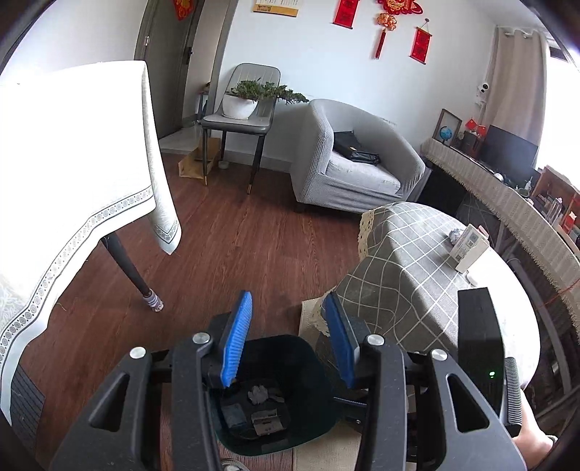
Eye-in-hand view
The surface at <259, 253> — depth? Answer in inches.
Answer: 38.8 in
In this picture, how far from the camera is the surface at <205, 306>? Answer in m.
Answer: 0.720 m
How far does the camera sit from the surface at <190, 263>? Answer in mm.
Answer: 845 mm
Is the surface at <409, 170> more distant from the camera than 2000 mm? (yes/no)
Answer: no
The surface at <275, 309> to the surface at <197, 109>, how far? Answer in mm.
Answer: 2869 mm
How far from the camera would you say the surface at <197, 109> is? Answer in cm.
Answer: 245.2 cm
